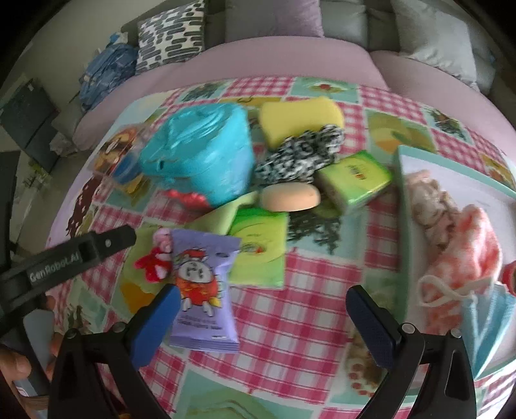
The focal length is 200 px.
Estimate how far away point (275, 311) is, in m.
0.15
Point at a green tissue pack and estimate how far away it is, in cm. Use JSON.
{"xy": [354, 180], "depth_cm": 15.6}
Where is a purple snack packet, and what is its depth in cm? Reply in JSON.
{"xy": [203, 290], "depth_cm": 13.6}
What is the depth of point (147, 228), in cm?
20.5
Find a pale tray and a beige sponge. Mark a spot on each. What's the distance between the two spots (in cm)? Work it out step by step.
Pale tray: at (406, 209), depth ≈ 13.2 cm
Beige sponge: at (290, 196), depth ≈ 14.6 cm
Offset across the image ≈ 9.9 cm
Depth offset = 14.6 - 13.2 = 1.4 cm
Total distance = √(offset across the image² + depth offset²) = √(9.9² + 1.4²) = 10.0 cm
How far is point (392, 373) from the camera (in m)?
0.04
